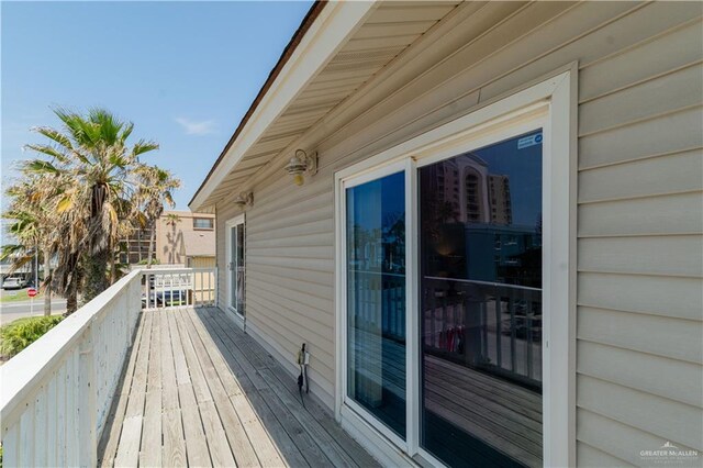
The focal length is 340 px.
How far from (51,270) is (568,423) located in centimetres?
1328

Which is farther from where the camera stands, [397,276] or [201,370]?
[201,370]

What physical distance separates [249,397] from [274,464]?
3.60ft

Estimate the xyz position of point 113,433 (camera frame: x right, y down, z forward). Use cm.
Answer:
(-191, 160, 269)

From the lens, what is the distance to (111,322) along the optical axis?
355 cm

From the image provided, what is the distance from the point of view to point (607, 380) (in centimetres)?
114

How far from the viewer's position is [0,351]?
29.2 feet

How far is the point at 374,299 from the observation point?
2.52 m

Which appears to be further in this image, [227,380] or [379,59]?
[227,380]

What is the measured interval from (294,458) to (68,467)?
129 centimetres

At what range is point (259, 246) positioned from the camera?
204 inches

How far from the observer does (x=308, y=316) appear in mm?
3498

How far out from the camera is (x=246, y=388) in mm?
3496

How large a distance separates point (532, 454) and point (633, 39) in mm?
1660

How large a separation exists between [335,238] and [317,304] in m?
0.76

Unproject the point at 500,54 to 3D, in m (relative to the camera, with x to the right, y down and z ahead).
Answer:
(0.67, -0.80, 1.50)

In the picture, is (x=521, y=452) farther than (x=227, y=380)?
No

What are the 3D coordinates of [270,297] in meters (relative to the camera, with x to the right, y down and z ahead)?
(-1.12, 0.88, 4.68)

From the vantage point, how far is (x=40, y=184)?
8.49 m

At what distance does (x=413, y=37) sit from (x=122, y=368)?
4.69 meters

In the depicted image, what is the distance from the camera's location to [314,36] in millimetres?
1681

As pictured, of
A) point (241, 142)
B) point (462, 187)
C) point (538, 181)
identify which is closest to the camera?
point (538, 181)

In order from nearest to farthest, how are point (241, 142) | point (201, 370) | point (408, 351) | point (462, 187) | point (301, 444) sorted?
point (462, 187) < point (408, 351) < point (301, 444) < point (241, 142) < point (201, 370)
